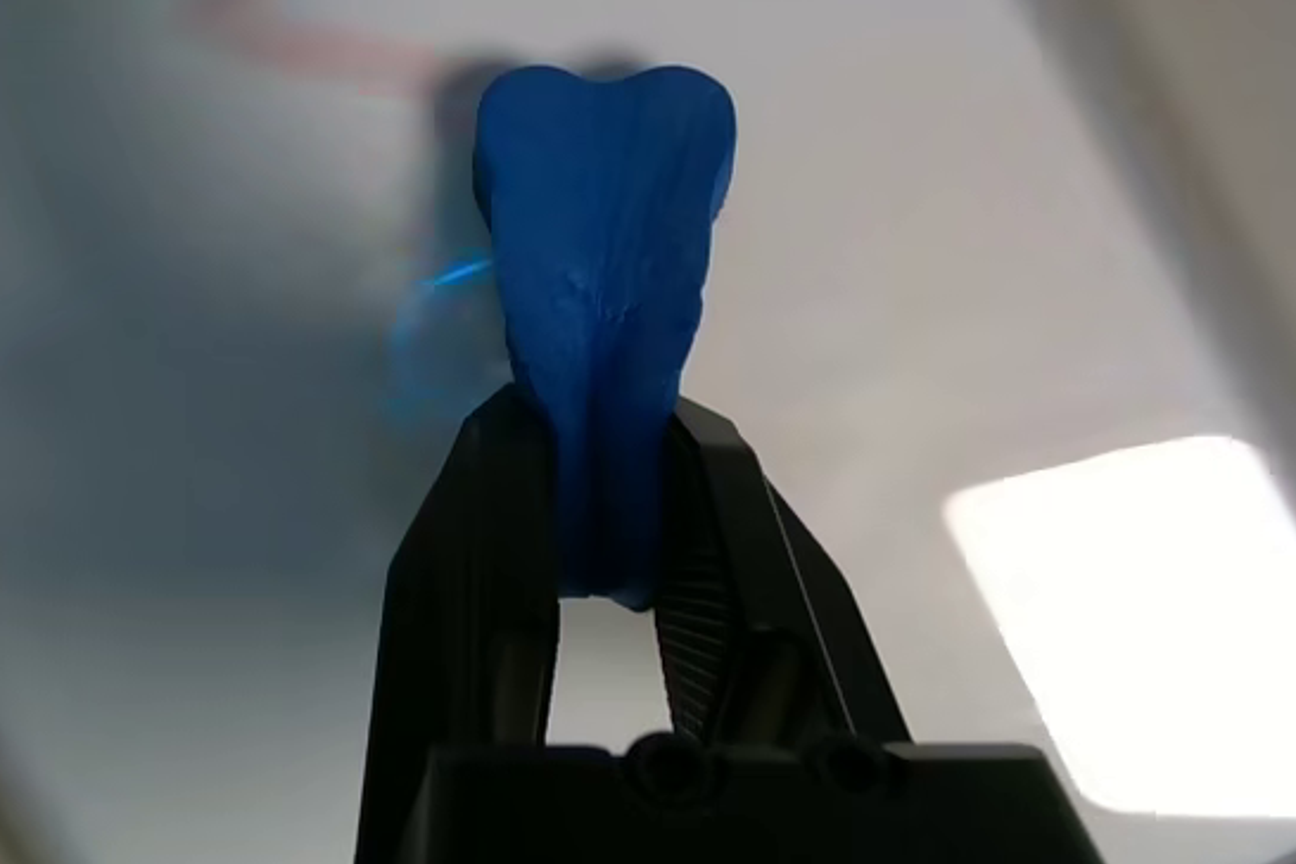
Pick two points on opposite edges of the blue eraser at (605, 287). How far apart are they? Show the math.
Real size ≈ 7.1 cm
Edges: (605, 79), (605, 594)
Size in pixels = 594 − 79 = 515 px
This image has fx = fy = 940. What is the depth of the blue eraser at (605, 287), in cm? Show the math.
Distance from the camera = focal length × real size / size in pixels = 940 × 7.1 / 515 = 13.0 cm
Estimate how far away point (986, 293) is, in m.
0.167
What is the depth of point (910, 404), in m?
0.168
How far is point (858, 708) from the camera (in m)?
0.080
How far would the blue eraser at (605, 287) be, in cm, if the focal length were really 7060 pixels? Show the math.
Distance from the camera = focal length × real size / size in pixels = 7060 × 7.1 / 515 = 97.3 cm
